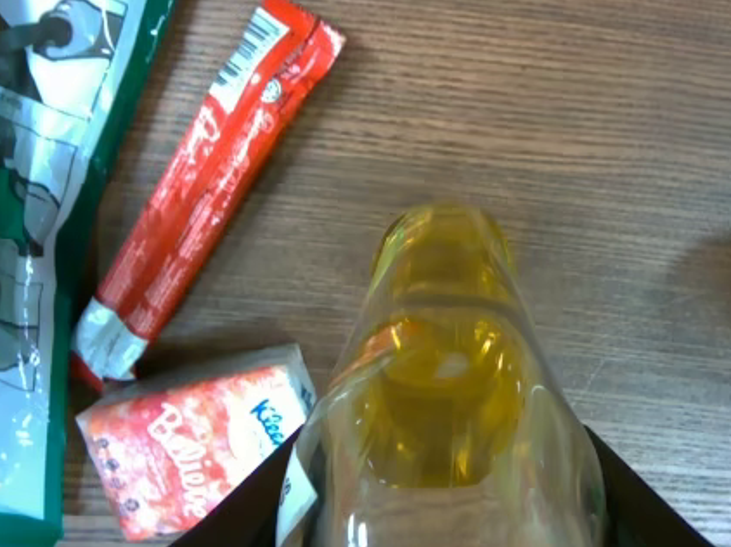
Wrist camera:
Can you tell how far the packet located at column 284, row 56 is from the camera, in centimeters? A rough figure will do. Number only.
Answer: 18
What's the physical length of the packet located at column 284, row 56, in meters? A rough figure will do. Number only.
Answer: 0.15
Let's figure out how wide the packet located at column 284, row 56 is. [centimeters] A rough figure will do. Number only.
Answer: 3
